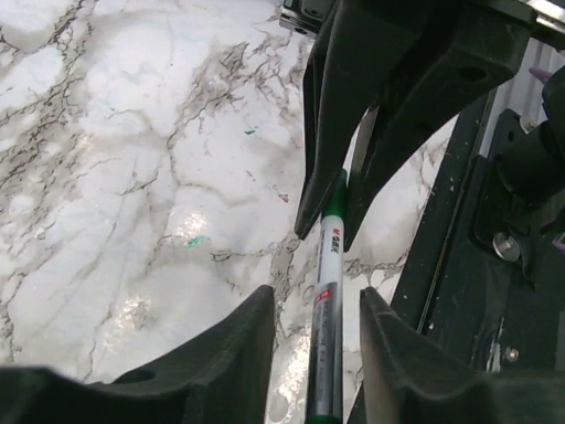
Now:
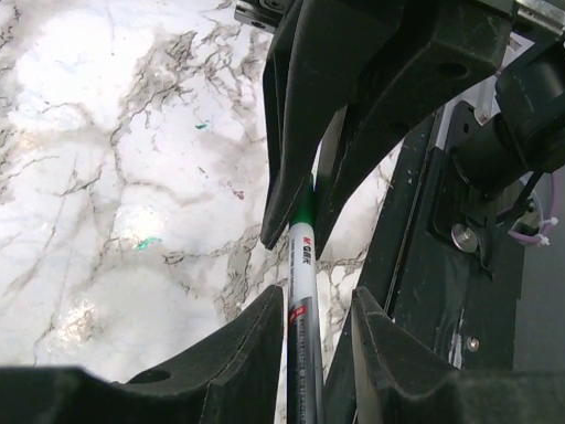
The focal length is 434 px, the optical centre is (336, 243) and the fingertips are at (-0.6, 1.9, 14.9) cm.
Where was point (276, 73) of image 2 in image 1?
[314, 76]
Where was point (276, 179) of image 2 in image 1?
[311, 174]
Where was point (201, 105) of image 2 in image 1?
[250, 112]
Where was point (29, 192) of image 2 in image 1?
[94, 191]
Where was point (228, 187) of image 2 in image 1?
[274, 190]
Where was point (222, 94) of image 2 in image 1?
[270, 101]
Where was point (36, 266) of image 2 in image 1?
[98, 259]
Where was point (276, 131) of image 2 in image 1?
[312, 129]
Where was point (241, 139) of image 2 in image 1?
[287, 145]
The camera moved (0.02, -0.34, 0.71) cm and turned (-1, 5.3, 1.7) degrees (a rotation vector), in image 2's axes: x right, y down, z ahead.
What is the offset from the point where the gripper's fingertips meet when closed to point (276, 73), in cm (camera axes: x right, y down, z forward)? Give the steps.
Same point in image 1: (314, 76)
Lens distortion: small
With the camera's turn undone = (314, 76) rotated by (1, -5.3, -1.7) degrees = (268, 67)
Shift in x = 268 − 276 = -8 px, too small to triangulate
Estimated depth ≈ 16.8 cm
Right of the camera = (x − centre x) × depth / focal length = (276 − 336) × 16.8 / 434 = -2.3 cm
Down from the camera = (y − centre y) × depth / focal length = (73 − 243) × 16.8 / 434 = -6.6 cm
Offset = (right, down, depth) − fingertips = (-2.3, -6.6, 16.8) − (-0.6, 1.9, 14.9) = (-1.7, -8.5, 1.9) cm
Is that point where the fingertips would close? no
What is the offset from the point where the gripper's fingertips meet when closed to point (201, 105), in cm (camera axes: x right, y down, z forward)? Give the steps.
Same point in image 1: (250, 112)
Lens distortion: small
With the camera's turn undone = (250, 112) rotated by (1, -5.3, -1.7) degrees = (203, 104)
Shift in x = 203 − 201 = 2 px, too small to triangulate
Estimated depth ≈ 32.9 cm
Right of the camera ≈ -10.3 cm
Down from the camera ≈ -10.6 cm
Offset = (right, down, depth) − fingertips = (-10.3, -10.6, 32.9) − (-0.6, 1.9, 14.9) = (-9.7, -12.5, 18.0) cm
Is that point where the fingertips would close? no
